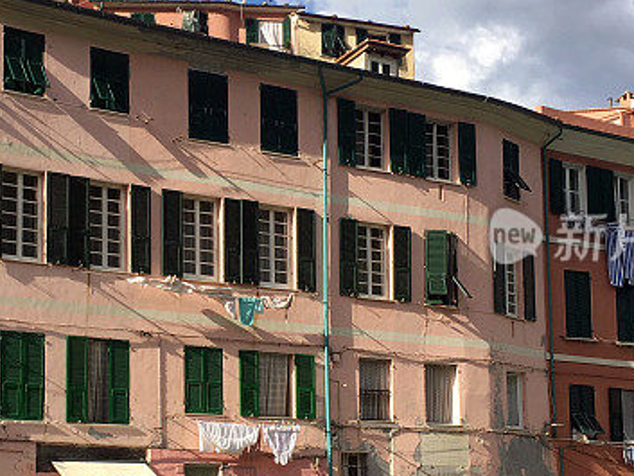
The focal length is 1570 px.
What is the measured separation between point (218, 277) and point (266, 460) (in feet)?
15.7

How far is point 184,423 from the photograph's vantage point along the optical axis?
126 ft

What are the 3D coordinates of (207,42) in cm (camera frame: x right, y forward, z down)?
(-281, 4034, -503)

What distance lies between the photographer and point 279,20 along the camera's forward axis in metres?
58.6

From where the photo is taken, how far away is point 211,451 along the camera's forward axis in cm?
3875

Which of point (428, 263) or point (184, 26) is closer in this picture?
point (428, 263)

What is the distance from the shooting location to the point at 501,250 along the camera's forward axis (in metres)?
47.0

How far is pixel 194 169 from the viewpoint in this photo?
39.9 meters

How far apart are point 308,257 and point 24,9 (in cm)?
1016

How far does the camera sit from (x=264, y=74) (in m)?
41.8

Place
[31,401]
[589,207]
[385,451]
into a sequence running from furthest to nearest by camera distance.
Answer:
1. [589,207]
2. [385,451]
3. [31,401]

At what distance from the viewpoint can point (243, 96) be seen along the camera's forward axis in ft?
136

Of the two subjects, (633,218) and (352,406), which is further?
(633,218)

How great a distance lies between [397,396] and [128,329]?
28.7 ft

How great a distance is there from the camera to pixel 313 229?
4205 centimetres

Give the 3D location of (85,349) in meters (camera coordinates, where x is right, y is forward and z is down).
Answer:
(-5.48, 36.97, 2.64)

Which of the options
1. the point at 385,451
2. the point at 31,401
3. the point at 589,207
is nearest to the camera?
the point at 31,401

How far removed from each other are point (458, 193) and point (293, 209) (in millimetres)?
6209

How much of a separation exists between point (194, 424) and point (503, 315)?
11.8m

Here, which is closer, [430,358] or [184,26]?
[430,358]

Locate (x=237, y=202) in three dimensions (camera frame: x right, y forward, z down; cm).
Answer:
(-203, 4039, -92)

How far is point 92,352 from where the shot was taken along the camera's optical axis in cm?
3714

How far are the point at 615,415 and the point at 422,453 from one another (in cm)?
978
